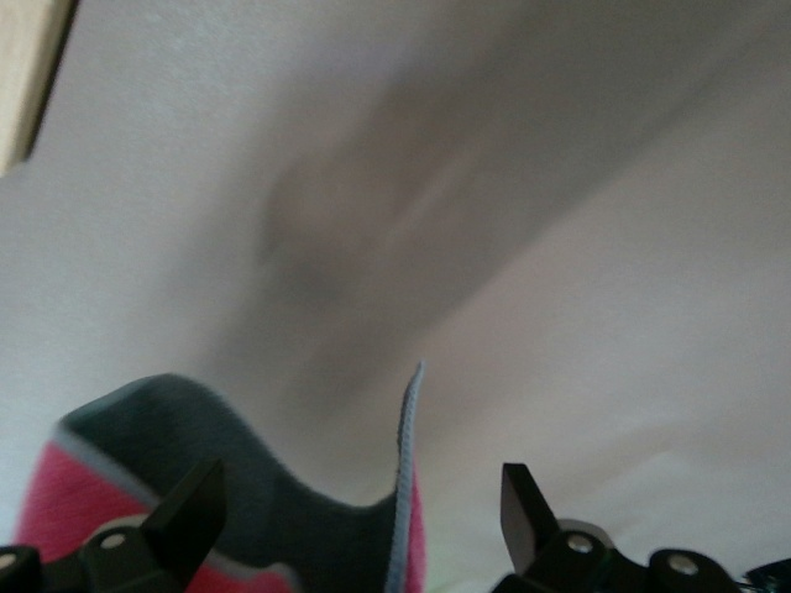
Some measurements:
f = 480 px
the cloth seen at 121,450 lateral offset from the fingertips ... left 97 mm
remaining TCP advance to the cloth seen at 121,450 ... 22 mm
